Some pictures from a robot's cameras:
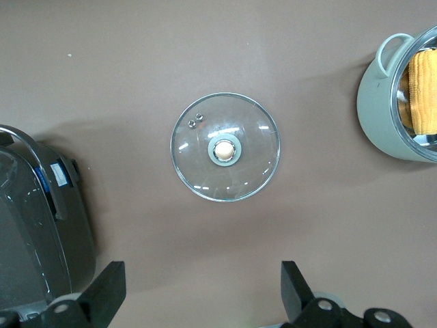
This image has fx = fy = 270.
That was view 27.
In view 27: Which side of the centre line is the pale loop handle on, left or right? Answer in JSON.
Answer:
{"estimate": "right"}
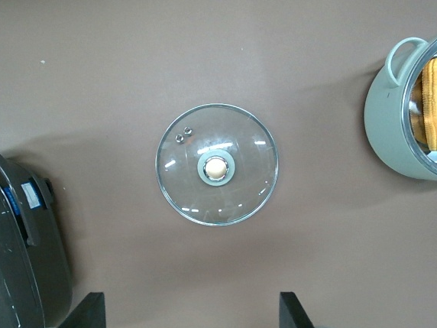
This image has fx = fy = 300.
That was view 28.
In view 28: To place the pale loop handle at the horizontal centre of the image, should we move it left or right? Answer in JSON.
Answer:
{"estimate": "left"}
